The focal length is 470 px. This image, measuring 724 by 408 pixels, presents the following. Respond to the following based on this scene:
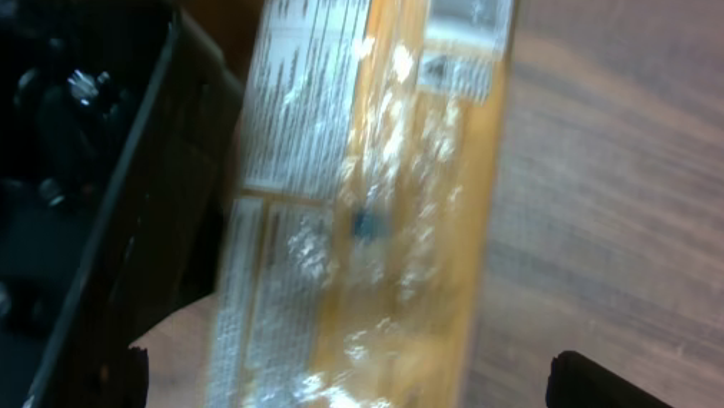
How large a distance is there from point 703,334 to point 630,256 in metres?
0.033

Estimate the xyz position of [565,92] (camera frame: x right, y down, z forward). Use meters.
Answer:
(0.069, -0.038, 0.159)

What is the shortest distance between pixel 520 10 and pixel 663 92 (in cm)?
5.5

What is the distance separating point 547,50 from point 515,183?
0.047 meters

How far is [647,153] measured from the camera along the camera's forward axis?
0.155 metres

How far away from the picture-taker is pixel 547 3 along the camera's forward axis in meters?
0.161

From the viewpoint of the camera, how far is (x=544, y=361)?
156 millimetres

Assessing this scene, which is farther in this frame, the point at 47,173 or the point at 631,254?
the point at 631,254

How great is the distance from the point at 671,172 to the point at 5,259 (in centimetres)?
17.7

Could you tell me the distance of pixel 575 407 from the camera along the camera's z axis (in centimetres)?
8.5

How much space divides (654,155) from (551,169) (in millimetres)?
33

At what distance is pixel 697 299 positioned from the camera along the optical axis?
15.2 cm

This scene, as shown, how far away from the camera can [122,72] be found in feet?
0.232

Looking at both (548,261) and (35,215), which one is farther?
(548,261)

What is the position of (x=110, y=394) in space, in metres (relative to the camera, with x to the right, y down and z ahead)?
(-0.044, 0.034, 0.080)

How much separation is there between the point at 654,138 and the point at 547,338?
0.248 ft

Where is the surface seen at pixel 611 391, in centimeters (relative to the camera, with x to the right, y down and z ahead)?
(4.0, 3.0, 7.5)

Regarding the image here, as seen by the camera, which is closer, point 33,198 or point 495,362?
point 33,198

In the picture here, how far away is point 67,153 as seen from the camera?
0.200 ft

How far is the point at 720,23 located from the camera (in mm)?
155

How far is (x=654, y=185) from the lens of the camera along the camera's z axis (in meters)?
0.154
